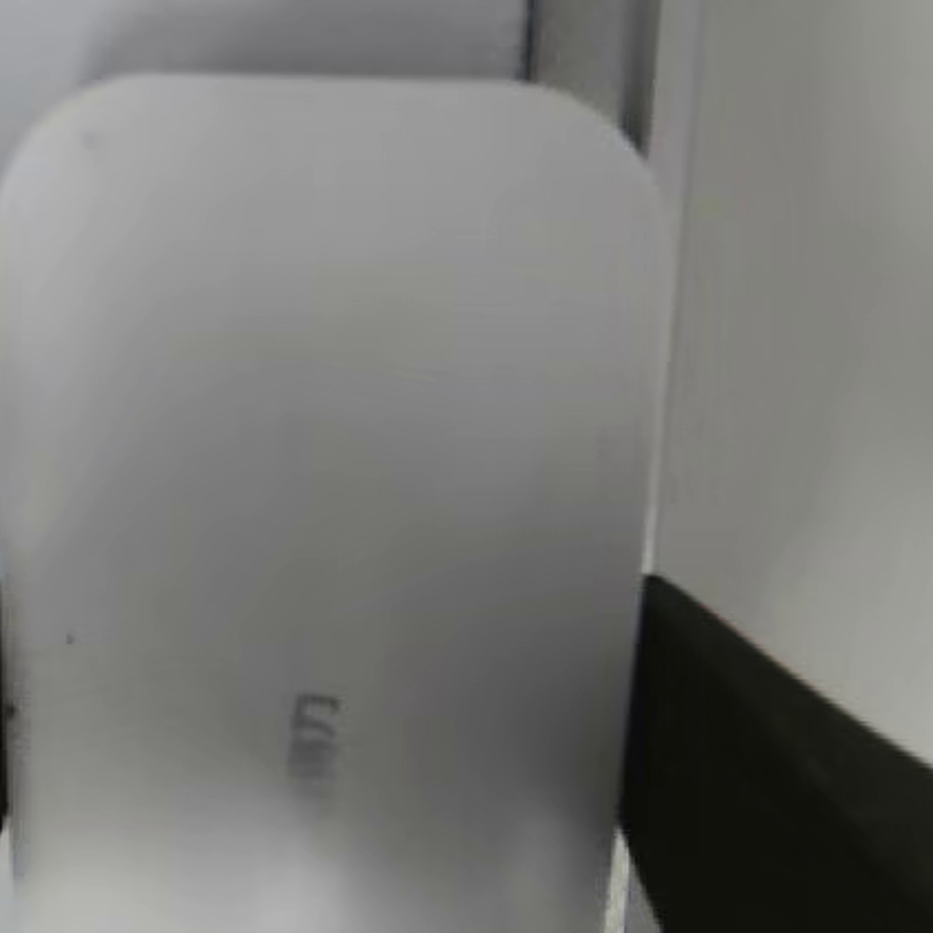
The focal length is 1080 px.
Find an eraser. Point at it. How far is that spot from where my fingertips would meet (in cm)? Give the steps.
Where the fingertips would meet: at (307, 654), depth ≈ 12.1 cm
Eraser: at (314, 380), depth ≈ 10.0 cm
Forward = object depth − fingertip depth = 10.0 − 12.1 = -2.1 cm
Right of the fingertips ≈ 0.1 cm
Down from the fingertips ≈ -3.0 cm
Straight-line distance = √(forward² + right² + down²) = √((-2.1)² + 0.1² + (-3.0)²) = 3.7 cm
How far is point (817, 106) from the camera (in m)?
0.120
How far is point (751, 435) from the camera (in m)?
0.131
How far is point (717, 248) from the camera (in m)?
0.125
